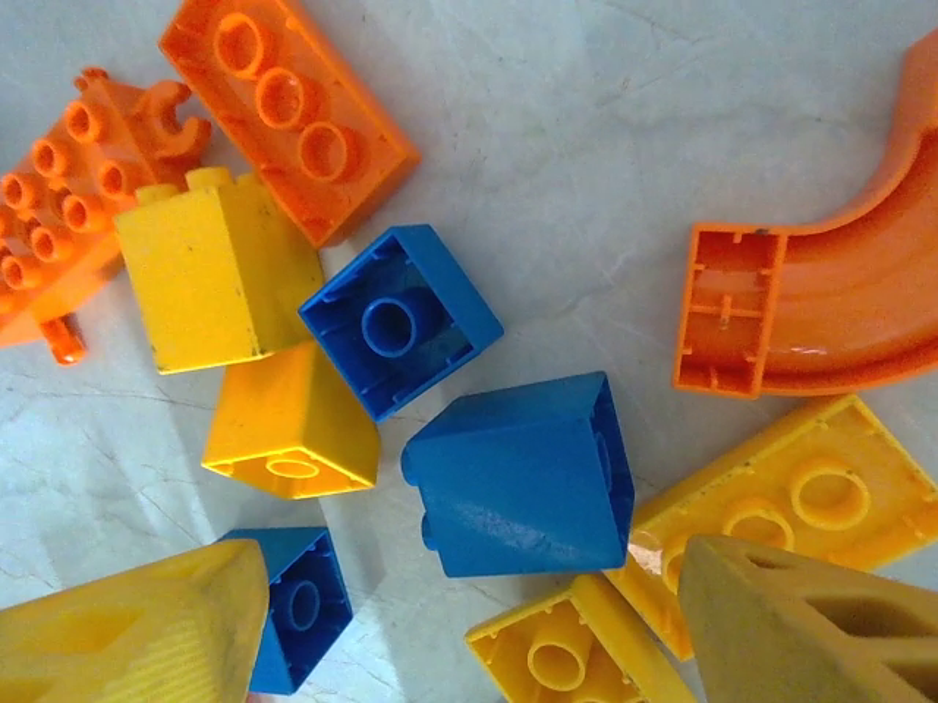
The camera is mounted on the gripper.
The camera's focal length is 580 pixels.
**A crop window is centered on the blue lego located at (x=402, y=318). To re-center it on the yellow block located at (x=223, y=270), which way should it slide, right or left?**
left

**Starting from the centre of the picture, which direction leads toward the yellow block located at (x=223, y=270), left or right?**
left

**If the photo were cut vertically halfway between the yellow brick located at (x=825, y=486) and the blue lego located at (x=402, y=318), would the yellow brick located at (x=825, y=486) be on the right or left piece?**
right

**As the camera sees it, are both 'the gripper isn't left of the yellow brick located at (x=825, y=486)' and 'the yellow brick located at (x=825, y=486) isn't right of the gripper' true?**
no

